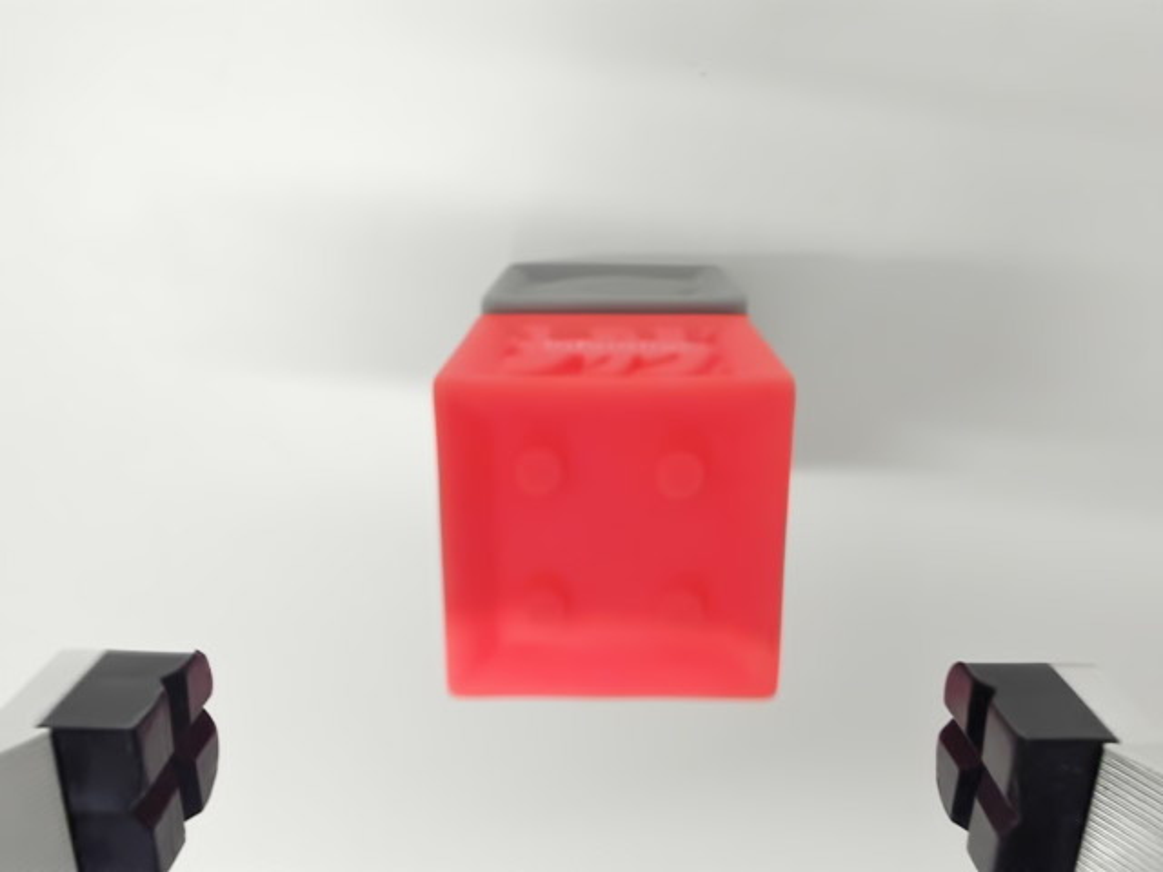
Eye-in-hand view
How much distance separates the camera from the red cube near [615, 400]? A rough figure will do.
Looking through the camera, the red cube near [615, 400] is about 5 inches away.
How wide must the gripper open to fit around the red cube near [615, 400]? A rough figure will do.
To grasp the red cube near [615, 400], the gripper must open about 2 inches.
